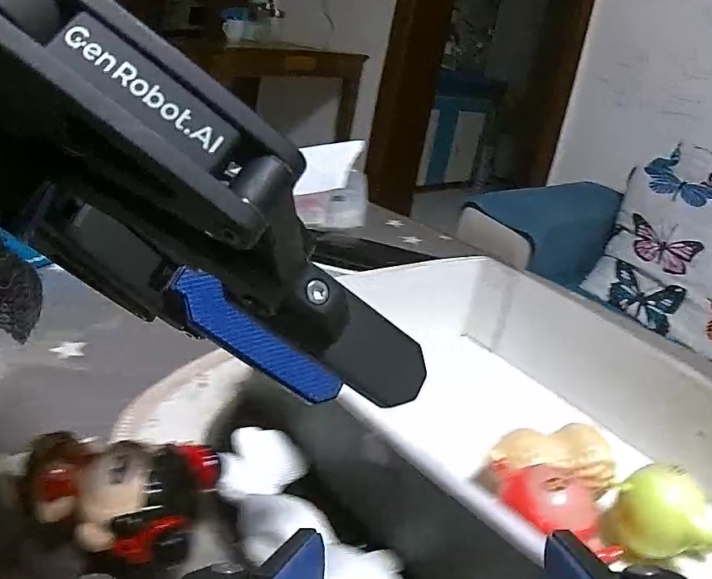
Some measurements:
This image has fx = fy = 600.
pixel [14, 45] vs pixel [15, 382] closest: Pixel [14, 45]
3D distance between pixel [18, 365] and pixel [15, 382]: 2.1 cm
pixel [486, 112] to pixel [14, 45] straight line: 370.7 cm
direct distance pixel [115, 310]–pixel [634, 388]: 38.5 cm
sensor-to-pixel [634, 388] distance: 35.2 cm
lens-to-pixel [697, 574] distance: 25.6 cm
